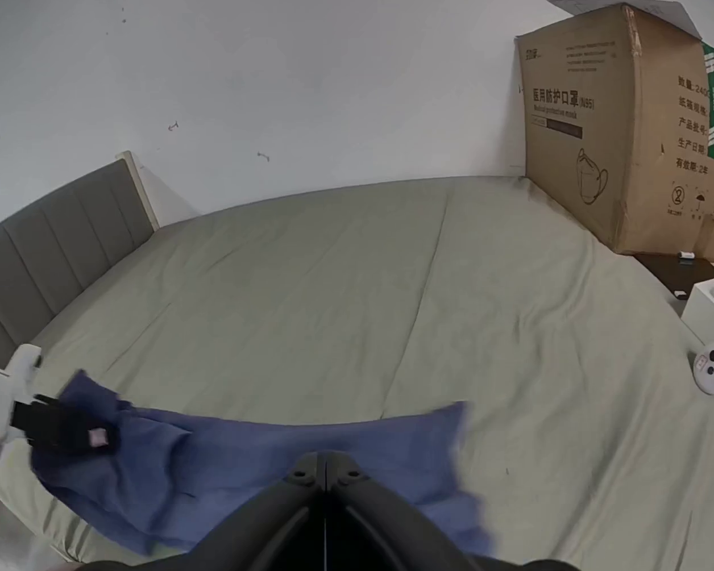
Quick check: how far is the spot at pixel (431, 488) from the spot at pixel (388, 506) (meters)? Roughly 0.215 m in a straight line.
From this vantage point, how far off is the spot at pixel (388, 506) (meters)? That's 0.068 m.
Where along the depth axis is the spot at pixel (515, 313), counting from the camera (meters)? 0.418 m.
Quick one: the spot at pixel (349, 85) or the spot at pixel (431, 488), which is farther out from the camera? The spot at pixel (349, 85) is further away.
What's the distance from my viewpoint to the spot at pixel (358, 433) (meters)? Roughly 0.290 m from the viewpoint.
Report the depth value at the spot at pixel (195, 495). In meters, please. About 0.230 m from the camera.
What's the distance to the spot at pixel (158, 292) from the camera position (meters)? That's 0.653 m.
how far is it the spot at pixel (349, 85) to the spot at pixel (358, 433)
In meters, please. approx 1.043 m
